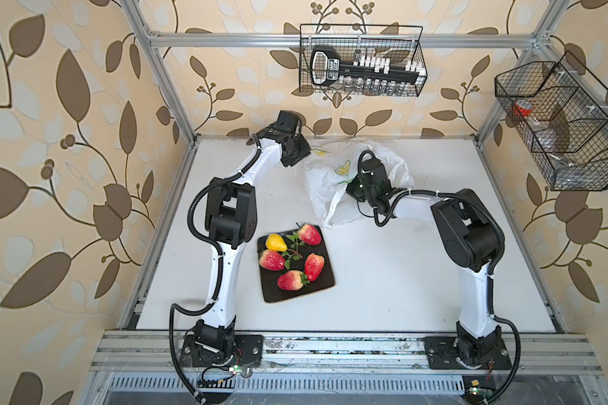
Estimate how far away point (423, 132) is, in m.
1.253
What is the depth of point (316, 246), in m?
0.924
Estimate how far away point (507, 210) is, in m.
1.068
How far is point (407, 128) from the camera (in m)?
1.232
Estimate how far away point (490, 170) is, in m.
1.182
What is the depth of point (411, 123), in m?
1.208
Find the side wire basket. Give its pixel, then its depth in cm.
(580, 139), 74.3 cm
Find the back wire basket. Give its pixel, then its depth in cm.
(338, 66), 85.3 cm
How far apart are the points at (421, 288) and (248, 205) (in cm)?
58.1
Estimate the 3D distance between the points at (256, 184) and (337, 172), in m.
0.329
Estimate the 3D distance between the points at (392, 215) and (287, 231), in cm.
35.4
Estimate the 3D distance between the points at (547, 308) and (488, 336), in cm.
32.2
